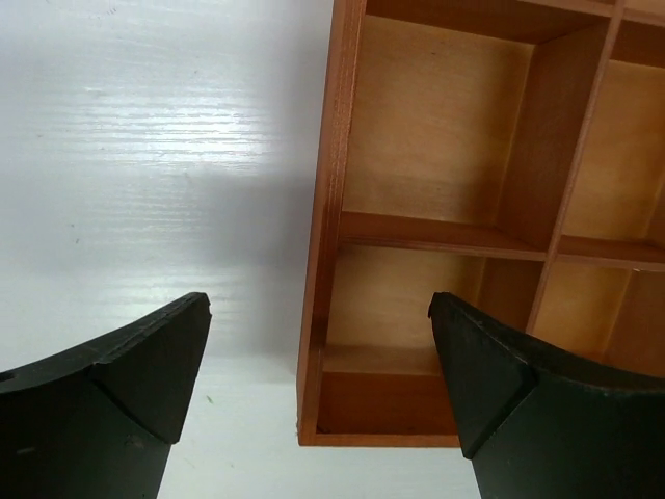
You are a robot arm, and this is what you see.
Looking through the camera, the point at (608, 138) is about 0.188 metres away.
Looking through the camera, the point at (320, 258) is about 0.141 metres away.
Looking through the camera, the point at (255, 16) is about 0.159 metres away.
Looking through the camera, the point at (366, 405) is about 0.189 metres away.
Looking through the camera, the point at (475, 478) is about 0.108 metres away.
